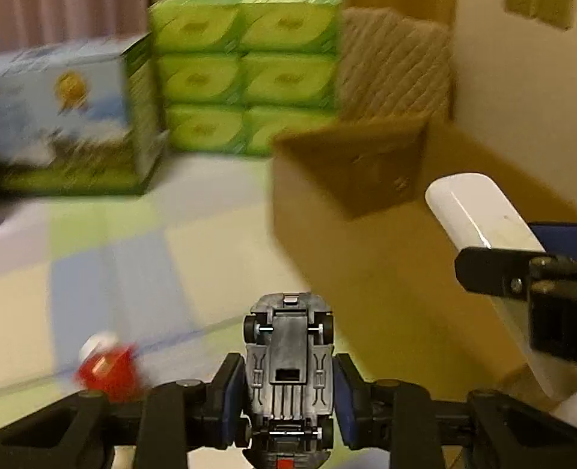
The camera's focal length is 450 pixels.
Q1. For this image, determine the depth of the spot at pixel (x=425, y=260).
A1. 49.7 centimetres

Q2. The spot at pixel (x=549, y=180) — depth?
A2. 83.9 centimetres

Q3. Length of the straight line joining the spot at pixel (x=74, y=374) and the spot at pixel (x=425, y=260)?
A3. 38.9 centimetres

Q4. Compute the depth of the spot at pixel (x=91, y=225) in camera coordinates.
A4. 54.0 centimetres

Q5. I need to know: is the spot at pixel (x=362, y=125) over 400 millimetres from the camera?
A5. Yes

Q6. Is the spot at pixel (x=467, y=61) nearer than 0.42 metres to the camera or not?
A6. No

